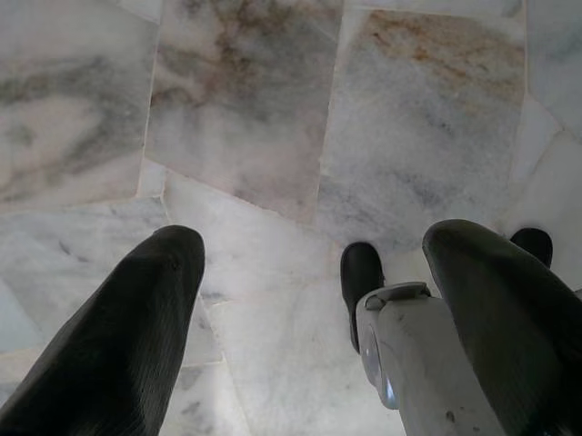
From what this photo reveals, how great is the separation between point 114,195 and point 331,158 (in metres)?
0.386

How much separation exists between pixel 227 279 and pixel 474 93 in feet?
1.714

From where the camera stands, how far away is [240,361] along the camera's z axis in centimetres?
65.9

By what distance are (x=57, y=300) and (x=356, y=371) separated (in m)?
0.553

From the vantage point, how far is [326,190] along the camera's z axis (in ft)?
2.062

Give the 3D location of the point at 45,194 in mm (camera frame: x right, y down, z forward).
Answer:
(-443, -42, 659)

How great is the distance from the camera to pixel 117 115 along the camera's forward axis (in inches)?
25.26

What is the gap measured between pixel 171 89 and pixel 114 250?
301mm

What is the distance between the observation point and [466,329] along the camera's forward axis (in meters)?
0.086

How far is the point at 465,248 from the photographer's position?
86 mm

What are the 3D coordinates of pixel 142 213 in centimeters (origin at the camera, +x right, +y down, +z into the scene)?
(-26.5, -1.0, 64.9)

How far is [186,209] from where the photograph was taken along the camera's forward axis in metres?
0.644

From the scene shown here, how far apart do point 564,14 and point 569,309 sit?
0.746 meters

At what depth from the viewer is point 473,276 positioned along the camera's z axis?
80 mm

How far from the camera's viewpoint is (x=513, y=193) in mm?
614

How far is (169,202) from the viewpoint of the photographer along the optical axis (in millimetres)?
645

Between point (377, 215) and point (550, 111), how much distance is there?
0.330 m

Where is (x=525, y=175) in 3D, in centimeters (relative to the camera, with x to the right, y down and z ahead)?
(38.6, -7.1, 61.1)
